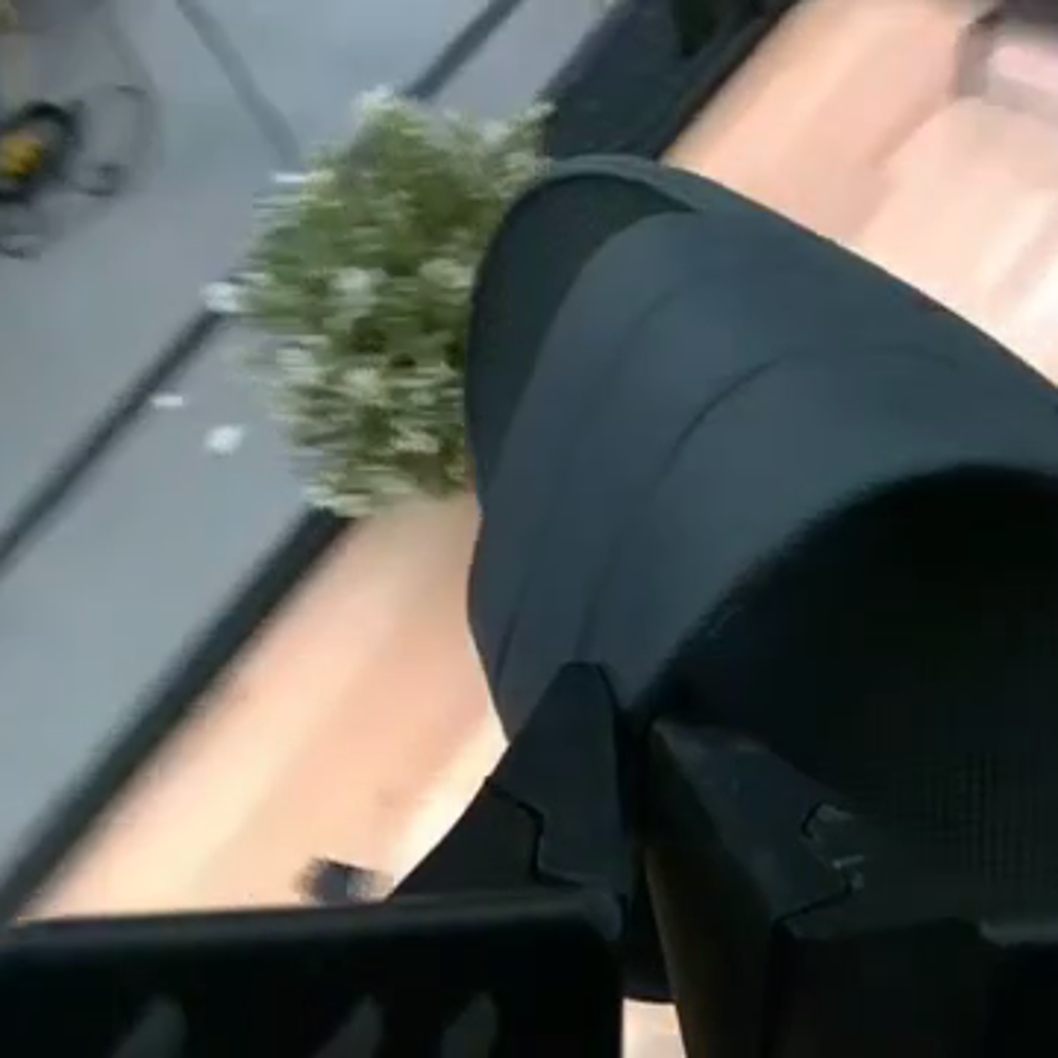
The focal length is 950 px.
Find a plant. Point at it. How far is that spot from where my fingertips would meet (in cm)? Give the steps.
Where the fingertips would meet: pixel (631, 704), depth ≈ 11.0 cm
Plant: pixel (380, 221), depth ≈ 36.2 cm
Ahead = object depth − fingertip depth = 36.2 − 11.0 = 25.2 cm
Right of the fingertips ≈ -7.2 cm
Down from the fingertips ≈ -13.9 cm
Straight-line distance = √(ahead² + right² + down²) = √(25.2² + (-7.2)² + (-13.9)²) = 29.7 cm
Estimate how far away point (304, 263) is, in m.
0.370
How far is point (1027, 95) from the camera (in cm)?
55.9
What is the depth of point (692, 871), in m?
0.079
